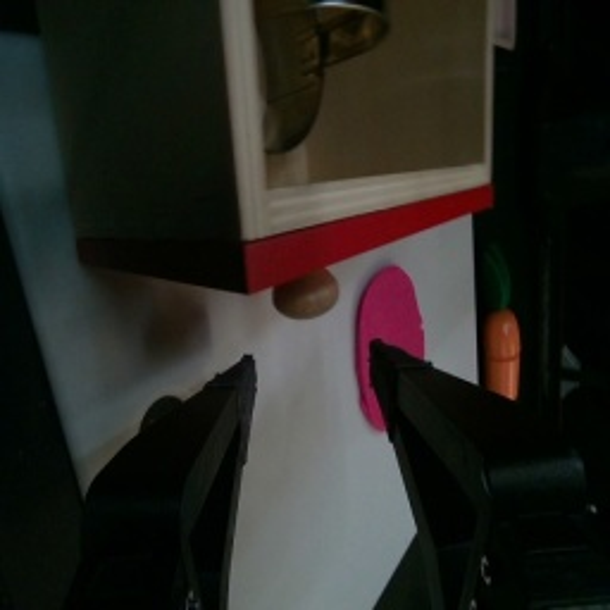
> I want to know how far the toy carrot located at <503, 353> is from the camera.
Approximately 34.8 cm.
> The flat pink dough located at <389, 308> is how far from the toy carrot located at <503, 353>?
It comes to 17.4 cm.
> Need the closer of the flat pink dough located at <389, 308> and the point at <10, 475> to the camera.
The point at <10, 475> is nearer.
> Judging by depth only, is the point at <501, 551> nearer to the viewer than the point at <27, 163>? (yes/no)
yes
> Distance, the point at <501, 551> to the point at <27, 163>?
My estimate is 14.3 cm.
